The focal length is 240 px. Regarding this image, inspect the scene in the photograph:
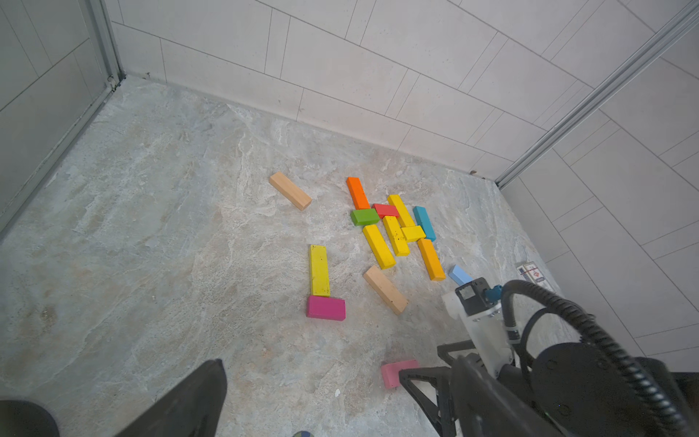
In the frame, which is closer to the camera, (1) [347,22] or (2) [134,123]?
(2) [134,123]

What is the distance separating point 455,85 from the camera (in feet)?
2.03

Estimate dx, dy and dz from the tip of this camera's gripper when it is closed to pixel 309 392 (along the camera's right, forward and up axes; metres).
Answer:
(-0.038, 0.215, -0.144)

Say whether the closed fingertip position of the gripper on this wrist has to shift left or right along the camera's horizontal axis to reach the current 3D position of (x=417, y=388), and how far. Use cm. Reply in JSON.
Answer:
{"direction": "right", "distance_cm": 9.6}

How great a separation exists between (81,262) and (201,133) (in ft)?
0.92

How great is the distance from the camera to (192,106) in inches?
19.87

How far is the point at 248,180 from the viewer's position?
453 mm

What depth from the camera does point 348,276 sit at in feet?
1.38

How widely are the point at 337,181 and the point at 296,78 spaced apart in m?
0.25

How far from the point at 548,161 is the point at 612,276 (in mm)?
347

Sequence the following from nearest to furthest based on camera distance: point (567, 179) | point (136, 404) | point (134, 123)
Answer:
point (136, 404) → point (134, 123) → point (567, 179)

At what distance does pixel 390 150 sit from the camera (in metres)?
0.69

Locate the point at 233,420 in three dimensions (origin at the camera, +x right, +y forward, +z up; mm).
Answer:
(-118, 270, -199)

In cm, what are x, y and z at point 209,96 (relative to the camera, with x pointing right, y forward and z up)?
(-28.9, 53.8, 27.4)

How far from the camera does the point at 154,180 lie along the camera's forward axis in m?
0.39

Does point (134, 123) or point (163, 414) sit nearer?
point (163, 414)

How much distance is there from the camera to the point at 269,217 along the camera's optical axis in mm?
428

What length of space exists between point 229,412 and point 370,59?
0.65 m

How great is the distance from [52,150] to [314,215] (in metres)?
0.42

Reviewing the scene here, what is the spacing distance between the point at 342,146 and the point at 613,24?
653 millimetres

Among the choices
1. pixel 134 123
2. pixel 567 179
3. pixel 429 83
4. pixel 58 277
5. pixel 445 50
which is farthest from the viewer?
pixel 567 179

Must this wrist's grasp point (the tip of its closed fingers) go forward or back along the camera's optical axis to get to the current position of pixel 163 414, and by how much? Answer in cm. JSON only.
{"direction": "back", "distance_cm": 3.3}

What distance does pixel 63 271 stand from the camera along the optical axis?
0.936ft

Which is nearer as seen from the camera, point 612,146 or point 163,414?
point 163,414

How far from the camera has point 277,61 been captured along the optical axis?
53.8 cm

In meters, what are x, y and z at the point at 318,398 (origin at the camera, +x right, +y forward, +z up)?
(-0.028, 0.310, -0.202)

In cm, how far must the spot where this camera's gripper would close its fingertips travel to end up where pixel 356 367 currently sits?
28.6
